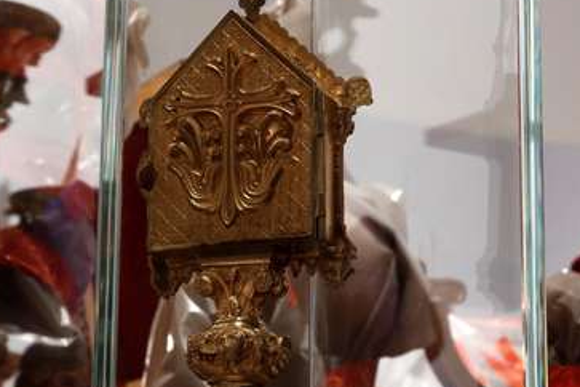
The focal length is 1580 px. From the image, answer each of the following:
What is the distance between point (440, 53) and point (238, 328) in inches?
11.8

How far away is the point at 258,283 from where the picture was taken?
2.35ft

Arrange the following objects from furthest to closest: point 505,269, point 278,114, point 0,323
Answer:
point 0,323 > point 505,269 > point 278,114

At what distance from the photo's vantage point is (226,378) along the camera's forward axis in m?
0.71

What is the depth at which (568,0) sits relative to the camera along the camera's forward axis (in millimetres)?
2950

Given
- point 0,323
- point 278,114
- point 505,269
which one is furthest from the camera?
point 0,323

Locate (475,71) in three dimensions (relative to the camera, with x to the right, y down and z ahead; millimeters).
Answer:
(106, -70, 910)

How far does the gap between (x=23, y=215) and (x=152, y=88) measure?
0.35m

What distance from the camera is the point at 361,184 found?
93cm

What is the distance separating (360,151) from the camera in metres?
0.93

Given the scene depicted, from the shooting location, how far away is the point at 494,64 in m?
0.88

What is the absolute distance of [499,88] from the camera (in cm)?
87

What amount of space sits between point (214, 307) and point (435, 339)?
0.74 ft

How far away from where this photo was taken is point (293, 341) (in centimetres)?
90

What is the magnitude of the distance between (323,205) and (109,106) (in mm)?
143

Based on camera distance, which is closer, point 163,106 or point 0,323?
point 163,106

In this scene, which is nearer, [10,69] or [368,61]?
[368,61]

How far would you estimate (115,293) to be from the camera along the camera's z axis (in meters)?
0.76

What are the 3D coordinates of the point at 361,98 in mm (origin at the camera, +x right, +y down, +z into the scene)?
(32, -42, 700)

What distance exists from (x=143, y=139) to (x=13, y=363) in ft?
0.98

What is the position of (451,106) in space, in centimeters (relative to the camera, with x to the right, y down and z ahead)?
(9, -5, 93)

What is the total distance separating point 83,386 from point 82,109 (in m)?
0.22

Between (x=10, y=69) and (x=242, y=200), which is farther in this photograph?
(x=10, y=69)
